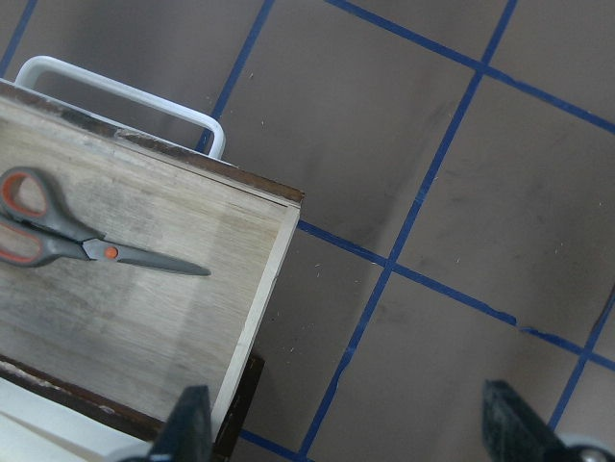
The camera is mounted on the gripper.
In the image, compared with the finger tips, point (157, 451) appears lower.
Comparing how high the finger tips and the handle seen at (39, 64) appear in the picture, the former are lower.
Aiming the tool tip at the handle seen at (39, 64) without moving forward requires 224 millimeters left and 168 millimeters up.
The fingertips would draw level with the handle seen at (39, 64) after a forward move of 203 millimeters.
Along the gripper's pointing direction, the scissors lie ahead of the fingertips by 210 millimeters.
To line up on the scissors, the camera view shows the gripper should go up.
